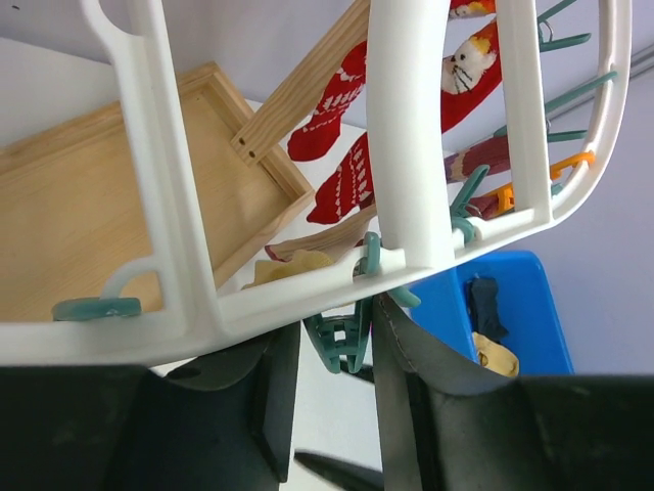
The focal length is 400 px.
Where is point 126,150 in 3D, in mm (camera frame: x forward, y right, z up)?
(482, -251, 116)

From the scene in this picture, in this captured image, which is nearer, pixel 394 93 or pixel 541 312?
pixel 394 93

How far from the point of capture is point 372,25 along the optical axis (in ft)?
0.38

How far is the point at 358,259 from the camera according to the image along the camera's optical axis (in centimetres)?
12.0

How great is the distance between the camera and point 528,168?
0.569ft

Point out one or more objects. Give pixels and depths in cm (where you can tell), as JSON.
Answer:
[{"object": "white hanger", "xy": [409, 133]}, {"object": "teal clip", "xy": [342, 343], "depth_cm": 14.1}]

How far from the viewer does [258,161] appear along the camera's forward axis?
584 millimetres

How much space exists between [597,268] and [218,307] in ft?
2.76

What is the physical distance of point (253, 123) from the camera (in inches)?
20.76

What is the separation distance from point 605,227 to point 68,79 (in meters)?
0.88

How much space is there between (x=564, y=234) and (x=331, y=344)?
2.647ft

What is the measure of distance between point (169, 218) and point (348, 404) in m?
0.55

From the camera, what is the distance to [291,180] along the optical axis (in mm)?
583

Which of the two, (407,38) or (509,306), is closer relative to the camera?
(407,38)

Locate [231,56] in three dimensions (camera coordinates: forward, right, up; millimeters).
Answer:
(535, -136, 255)

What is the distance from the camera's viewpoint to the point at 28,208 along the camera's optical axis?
408 millimetres

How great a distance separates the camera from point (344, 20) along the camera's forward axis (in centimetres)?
37.9
